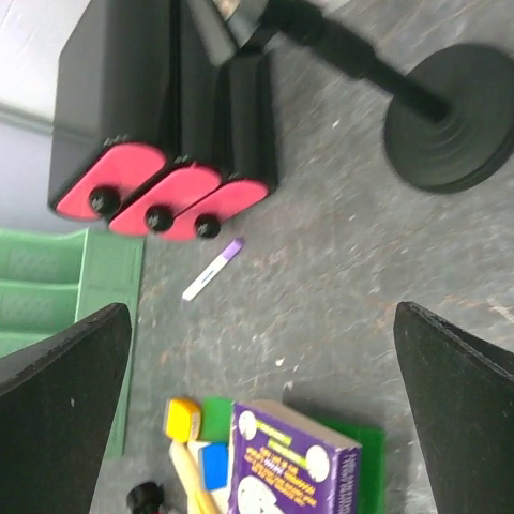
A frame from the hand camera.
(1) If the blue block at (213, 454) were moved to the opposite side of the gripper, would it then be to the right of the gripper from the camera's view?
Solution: Yes.
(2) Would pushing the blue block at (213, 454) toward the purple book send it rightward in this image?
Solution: Yes.
